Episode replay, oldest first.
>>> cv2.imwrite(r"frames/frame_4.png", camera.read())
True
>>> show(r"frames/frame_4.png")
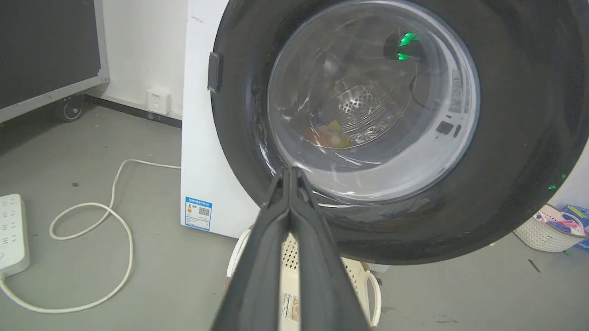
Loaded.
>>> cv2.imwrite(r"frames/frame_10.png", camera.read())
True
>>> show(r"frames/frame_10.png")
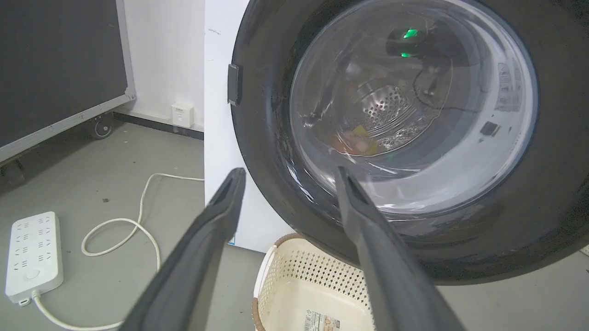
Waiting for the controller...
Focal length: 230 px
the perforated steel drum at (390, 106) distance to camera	15.8 in.
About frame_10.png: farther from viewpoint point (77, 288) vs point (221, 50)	Point (77, 288).
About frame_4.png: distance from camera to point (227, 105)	15.7 in.
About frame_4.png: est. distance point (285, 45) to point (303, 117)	5.6 in.
